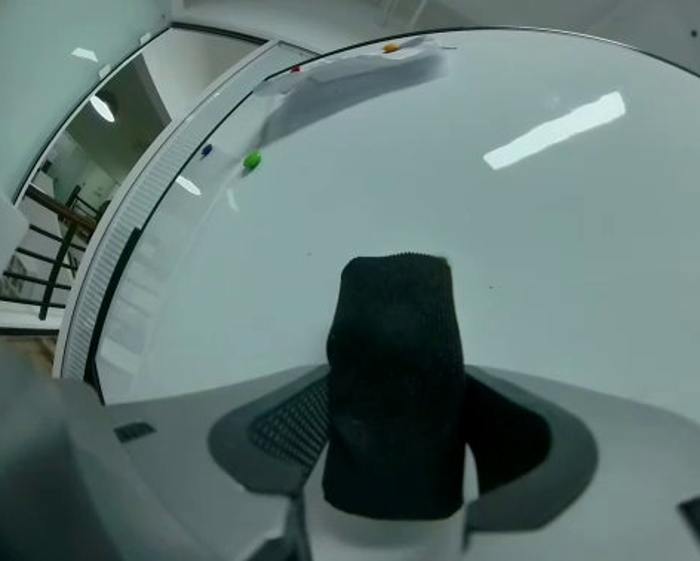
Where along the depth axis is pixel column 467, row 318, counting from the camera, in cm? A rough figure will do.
10 centimeters
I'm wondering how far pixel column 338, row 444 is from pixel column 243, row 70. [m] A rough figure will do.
1.35 meters
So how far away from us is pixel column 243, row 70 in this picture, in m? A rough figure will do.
0.77 meters
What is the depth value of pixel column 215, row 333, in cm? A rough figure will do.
18 centimeters
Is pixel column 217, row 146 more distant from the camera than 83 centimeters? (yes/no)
no
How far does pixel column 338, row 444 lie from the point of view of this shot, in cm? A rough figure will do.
9 centimeters
